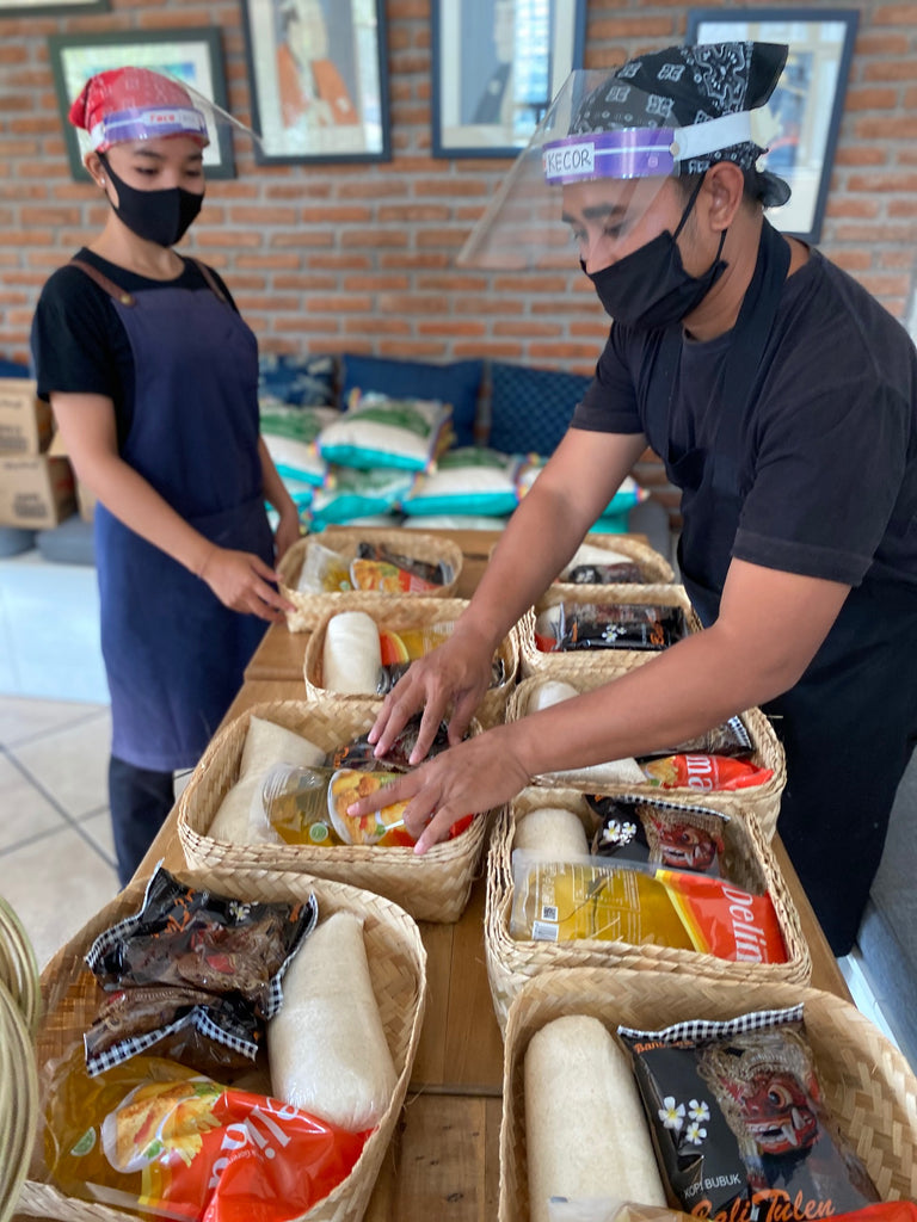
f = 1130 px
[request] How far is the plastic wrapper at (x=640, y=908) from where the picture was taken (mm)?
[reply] Somewhere near 998 mm.
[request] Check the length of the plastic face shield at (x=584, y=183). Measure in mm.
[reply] That's around 318 mm.
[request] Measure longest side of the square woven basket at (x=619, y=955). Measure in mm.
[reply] I make the square woven basket at (x=619, y=955) about 264 mm.
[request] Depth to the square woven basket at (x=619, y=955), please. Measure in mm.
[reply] Somewhere near 935 mm.
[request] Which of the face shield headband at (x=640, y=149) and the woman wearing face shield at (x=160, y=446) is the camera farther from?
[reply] The woman wearing face shield is further.
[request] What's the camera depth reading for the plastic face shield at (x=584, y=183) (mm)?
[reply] 1081 mm, roughly.
